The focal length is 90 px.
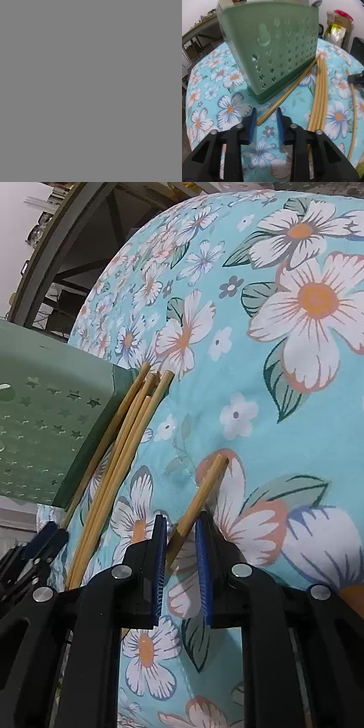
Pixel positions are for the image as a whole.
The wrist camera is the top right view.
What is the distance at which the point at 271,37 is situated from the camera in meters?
0.083

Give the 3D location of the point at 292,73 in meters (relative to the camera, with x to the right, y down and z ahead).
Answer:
(0.037, -0.032, 0.154)

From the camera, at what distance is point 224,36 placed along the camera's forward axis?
7.4 cm

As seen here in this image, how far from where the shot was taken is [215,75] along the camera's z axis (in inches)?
8.07

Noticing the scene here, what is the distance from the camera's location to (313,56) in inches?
7.11

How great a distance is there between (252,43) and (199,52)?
166.3 cm

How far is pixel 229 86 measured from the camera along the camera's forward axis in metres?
0.172

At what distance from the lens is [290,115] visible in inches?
4.79

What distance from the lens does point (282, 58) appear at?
0.382ft

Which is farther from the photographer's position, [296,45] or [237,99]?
[237,99]

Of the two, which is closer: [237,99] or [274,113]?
[274,113]

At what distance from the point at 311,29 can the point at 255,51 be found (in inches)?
4.78

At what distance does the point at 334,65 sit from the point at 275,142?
226 millimetres

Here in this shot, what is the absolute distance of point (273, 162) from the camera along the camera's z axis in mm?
83

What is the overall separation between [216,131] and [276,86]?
110mm

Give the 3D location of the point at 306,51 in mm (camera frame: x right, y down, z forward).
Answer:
(66, -76, 146)

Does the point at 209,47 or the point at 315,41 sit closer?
the point at 315,41
